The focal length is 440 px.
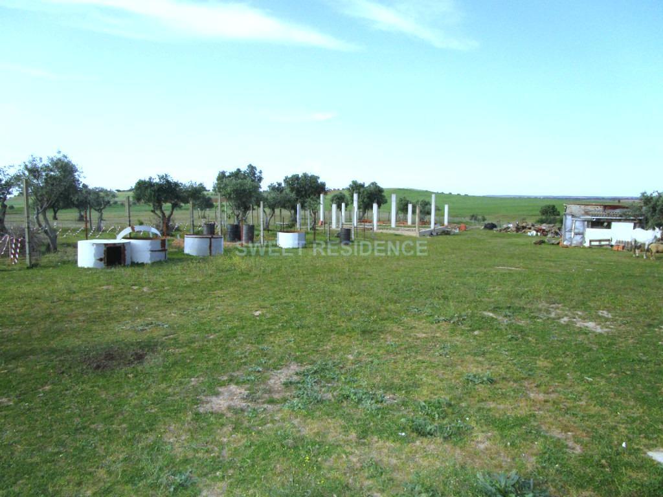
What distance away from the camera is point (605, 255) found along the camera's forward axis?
21.6m

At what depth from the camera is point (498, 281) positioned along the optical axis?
1234 centimetres

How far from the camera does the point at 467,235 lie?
121ft

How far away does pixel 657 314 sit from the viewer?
877cm

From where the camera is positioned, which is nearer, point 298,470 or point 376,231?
point 298,470

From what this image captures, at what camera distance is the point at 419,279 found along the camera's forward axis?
12656 millimetres

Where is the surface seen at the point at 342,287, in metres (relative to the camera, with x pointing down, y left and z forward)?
(0.99, -0.27, 11.27)

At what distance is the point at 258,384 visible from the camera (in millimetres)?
5070

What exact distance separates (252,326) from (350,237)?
64.0ft

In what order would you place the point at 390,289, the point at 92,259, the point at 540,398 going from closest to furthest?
the point at 540,398
the point at 390,289
the point at 92,259

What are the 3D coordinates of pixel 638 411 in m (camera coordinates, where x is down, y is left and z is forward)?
(1.66, -3.12, 4.46)

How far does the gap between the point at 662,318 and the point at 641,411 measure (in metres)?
5.19

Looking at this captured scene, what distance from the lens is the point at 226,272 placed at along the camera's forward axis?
44.5 ft

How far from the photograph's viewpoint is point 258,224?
4094cm

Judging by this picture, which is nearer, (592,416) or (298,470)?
(298,470)

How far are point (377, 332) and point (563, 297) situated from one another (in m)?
5.57

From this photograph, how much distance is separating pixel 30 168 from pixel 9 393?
54.9 ft

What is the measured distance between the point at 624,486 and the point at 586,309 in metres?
6.66

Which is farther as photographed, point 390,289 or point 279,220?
point 279,220

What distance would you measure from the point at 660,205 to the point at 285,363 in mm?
20754

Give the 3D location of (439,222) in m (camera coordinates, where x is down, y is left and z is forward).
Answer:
(-3.14, -13.00, 52.56)

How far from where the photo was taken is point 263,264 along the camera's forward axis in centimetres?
1546

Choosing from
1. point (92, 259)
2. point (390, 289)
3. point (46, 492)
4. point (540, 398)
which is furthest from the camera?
point (92, 259)
